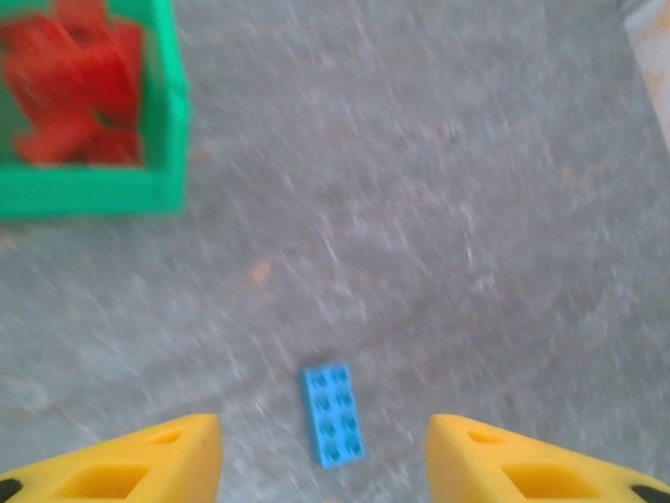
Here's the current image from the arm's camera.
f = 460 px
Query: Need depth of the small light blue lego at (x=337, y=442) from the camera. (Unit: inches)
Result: The depth is 11.9 in.
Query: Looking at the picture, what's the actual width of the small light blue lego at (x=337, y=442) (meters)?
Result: I'd say 0.034 m.
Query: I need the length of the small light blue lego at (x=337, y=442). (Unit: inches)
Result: 2.6 in end to end.
